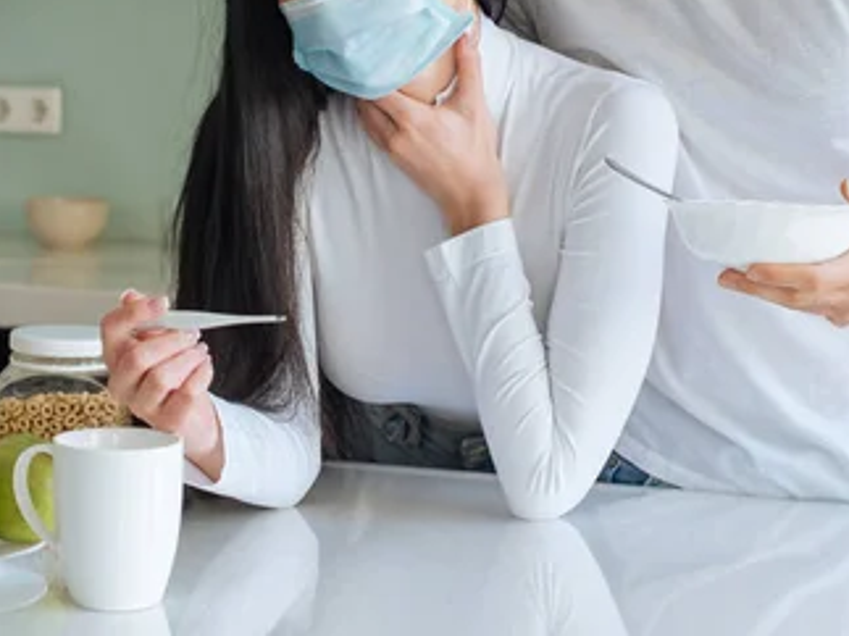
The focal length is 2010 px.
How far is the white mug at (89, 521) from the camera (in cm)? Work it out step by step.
Edges: (98, 428), (98, 611)
True size ≈ 11.6 cm
Size in the image = 611 − 428 = 183 px
Depth = focal length × true size ÷ size in the image = 2010 × 11.6 ÷ 183 = 127.4 cm
